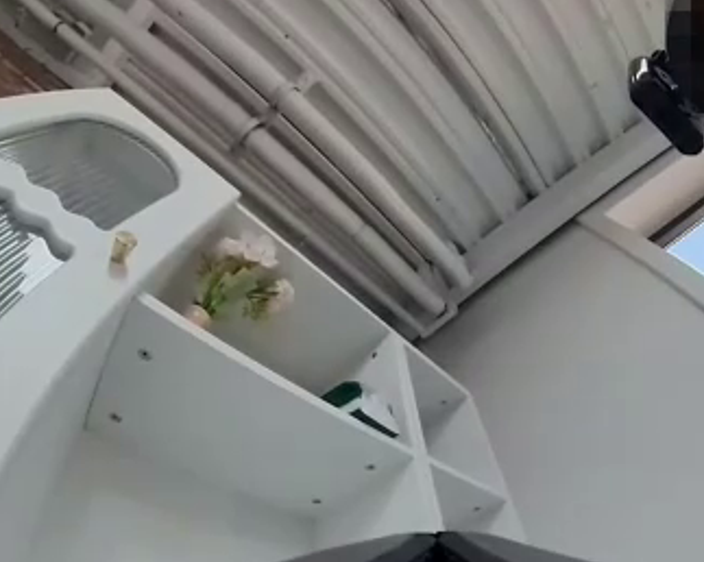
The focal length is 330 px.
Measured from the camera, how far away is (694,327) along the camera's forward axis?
26.50 inches

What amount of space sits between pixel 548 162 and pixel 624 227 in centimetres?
56.3

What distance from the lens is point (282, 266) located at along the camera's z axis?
64.3 cm

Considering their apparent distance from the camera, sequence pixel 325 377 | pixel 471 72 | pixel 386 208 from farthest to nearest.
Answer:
1. pixel 471 72
2. pixel 386 208
3. pixel 325 377

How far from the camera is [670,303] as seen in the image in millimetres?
790

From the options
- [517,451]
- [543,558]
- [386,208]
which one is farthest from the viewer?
[386,208]

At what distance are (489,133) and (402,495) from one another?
1647mm

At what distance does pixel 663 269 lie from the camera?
883 millimetres

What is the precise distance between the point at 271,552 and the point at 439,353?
4.273 ft

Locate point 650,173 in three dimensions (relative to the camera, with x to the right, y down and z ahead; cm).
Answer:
(142.0, -64.2, 124.1)

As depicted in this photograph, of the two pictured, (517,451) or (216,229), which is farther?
(517,451)

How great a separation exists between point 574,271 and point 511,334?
16.00 inches

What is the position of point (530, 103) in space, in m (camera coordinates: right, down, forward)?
(0.808, -0.918, 1.429)

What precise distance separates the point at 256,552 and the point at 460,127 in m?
1.721

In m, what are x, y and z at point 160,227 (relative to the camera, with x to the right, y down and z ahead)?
(-0.214, -0.065, 0.369)

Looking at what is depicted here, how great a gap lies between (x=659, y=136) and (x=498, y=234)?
1.016 m

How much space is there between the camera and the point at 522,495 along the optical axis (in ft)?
2.516

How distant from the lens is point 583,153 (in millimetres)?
1496

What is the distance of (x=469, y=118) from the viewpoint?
1.492m

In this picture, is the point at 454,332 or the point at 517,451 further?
the point at 454,332

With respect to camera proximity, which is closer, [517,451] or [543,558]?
[543,558]

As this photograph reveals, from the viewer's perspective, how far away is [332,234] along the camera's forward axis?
1.346 meters

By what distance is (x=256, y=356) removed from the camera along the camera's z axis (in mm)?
711
